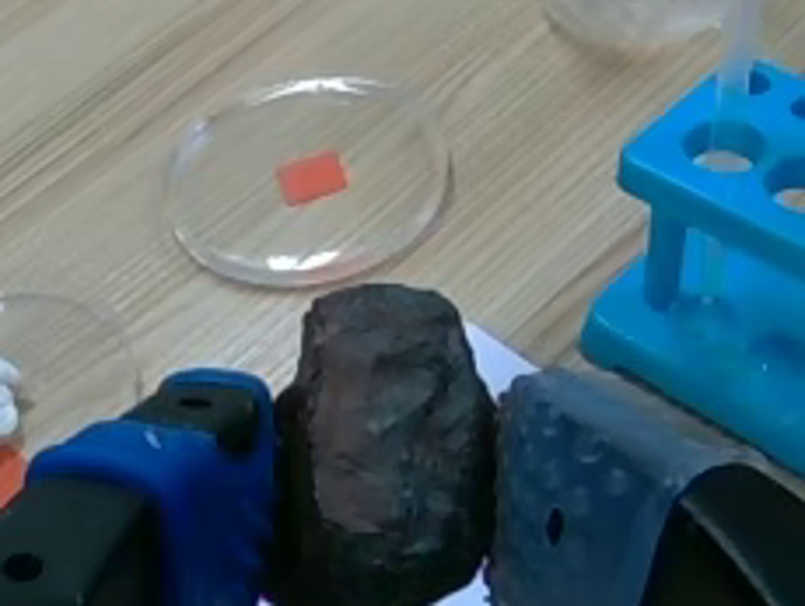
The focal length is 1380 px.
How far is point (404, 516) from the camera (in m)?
0.123
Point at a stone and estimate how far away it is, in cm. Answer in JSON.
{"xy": [383, 411], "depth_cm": 12.0}
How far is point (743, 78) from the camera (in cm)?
32.7
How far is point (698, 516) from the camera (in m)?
0.099
